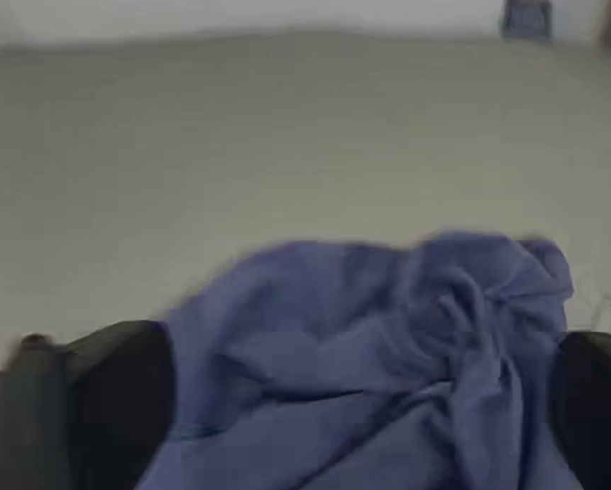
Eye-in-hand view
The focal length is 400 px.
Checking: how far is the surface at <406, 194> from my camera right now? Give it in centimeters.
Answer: about 47cm
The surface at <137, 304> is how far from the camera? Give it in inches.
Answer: about 14in
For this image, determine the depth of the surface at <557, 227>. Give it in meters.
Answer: about 0.42m
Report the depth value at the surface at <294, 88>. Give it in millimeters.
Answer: about 675mm
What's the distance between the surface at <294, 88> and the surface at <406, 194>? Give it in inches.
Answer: about 13in
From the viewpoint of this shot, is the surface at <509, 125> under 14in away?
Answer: no
